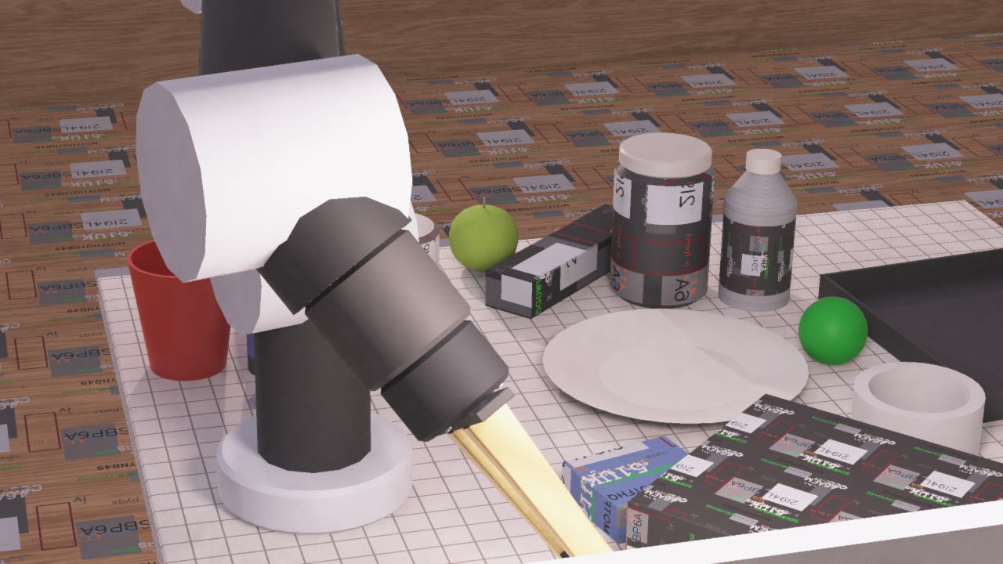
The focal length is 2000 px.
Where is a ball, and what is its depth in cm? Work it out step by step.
Pixel: (833, 330)
Edge pixels: (798, 330), (867, 330)
Size in pixels = 867 - 798 = 69 px
Real size ≈ 5.6 cm
Distance from the camera = focal length * real size / size in pixels = 2000 * 5.6 / 69 = 162.3 cm
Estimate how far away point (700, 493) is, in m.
1.28
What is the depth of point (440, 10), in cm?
509.7
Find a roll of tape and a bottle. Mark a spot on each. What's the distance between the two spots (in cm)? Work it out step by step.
Roll of tape: at (923, 397), depth ≈ 154.7 cm
Bottle: at (758, 236), depth ≈ 172.3 cm
Gap across the image ≈ 16.6 cm
Depth gap = 172.3 - 154.7 = 17.6 cm
Total distance = sqrt(gap across the image^2 + depth gap^2) = sqrt(16.6^2 + 17.6^2) = 24.2 cm
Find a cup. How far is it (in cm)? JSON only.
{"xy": [177, 319], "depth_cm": 157.6}
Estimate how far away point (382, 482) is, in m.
1.39
